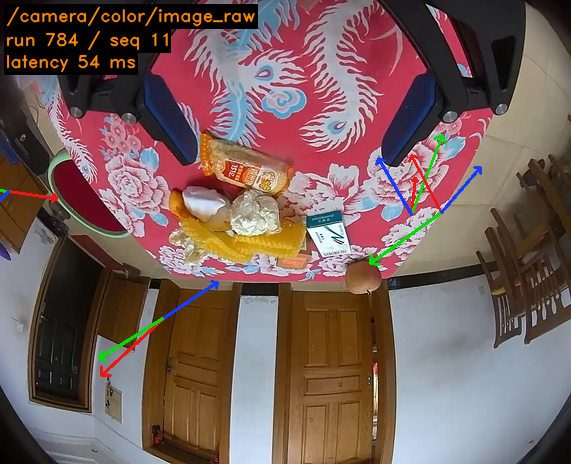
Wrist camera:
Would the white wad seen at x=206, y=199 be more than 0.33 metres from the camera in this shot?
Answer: No.
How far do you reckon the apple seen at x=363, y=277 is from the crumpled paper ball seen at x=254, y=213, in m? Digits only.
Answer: 0.248
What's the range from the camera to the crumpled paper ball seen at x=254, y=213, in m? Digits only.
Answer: 0.221
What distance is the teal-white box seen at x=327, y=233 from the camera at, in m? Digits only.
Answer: 0.299
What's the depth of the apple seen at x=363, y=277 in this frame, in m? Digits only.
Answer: 0.370
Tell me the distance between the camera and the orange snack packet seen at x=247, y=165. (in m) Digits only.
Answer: 0.205
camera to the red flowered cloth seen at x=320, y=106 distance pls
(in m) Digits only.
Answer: 0.172
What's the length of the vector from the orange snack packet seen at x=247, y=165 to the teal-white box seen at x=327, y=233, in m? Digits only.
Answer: 0.149
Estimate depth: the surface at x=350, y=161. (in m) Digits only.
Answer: 0.220
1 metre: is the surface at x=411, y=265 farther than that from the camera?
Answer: Yes.
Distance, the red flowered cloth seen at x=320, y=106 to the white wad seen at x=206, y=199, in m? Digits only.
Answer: 0.150
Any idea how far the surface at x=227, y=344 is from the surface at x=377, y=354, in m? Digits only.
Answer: 1.332
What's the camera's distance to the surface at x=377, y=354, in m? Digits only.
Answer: 1.600
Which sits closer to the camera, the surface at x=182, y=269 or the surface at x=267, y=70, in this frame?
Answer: surface at x=267, y=70
